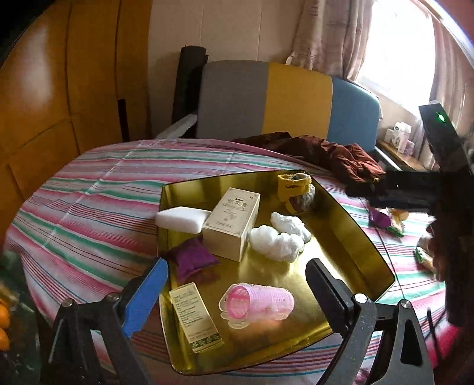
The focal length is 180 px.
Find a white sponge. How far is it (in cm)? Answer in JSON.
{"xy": [181, 218], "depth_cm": 20.4}
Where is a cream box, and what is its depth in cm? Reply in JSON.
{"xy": [231, 225], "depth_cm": 22.1}
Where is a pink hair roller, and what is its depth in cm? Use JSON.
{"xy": [261, 302], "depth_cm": 13.4}
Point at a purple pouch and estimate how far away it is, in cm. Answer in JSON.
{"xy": [193, 261], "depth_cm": 20.7}
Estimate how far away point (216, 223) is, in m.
0.221
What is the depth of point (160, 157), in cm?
46.8
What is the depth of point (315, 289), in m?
0.088
